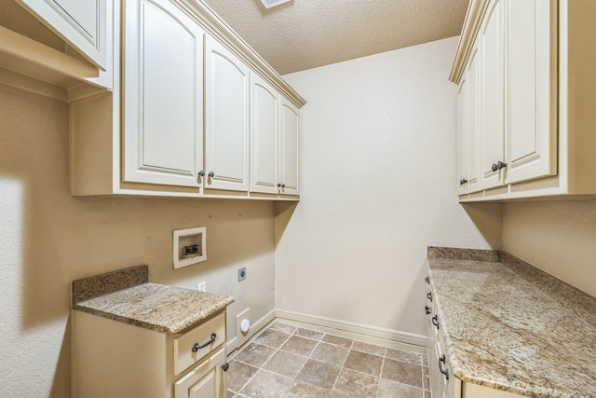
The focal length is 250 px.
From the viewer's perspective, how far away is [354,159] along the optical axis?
2344 millimetres

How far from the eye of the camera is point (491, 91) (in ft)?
3.77

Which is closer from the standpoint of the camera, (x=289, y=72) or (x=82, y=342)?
(x=82, y=342)

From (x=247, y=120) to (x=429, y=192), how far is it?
1.56 metres

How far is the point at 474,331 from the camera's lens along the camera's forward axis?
2.82ft

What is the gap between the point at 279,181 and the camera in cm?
214

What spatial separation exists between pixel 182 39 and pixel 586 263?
2009 mm

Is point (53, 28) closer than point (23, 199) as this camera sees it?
Yes

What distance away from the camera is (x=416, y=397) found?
5.29 ft

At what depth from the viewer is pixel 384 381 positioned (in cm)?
176

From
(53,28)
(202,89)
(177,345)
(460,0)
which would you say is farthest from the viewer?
(460,0)

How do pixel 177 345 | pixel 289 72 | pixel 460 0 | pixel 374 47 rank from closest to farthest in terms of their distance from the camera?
1. pixel 177 345
2. pixel 460 0
3. pixel 374 47
4. pixel 289 72

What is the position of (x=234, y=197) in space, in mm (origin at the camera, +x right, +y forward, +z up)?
(-401, 1603, 12)

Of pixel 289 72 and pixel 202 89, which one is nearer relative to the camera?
pixel 202 89

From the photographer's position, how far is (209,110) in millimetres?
1381

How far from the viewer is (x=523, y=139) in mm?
821

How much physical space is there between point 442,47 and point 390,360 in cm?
254

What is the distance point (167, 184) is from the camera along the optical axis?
3.73 ft

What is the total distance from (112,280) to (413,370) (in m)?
2.06

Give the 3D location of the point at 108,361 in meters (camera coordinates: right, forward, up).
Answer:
(-0.77, 1.04, -0.66)

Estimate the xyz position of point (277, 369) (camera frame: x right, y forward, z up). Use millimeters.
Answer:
(-147, 1866, -1249)

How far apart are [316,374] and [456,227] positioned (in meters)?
1.54

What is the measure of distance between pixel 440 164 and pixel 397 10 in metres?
1.16
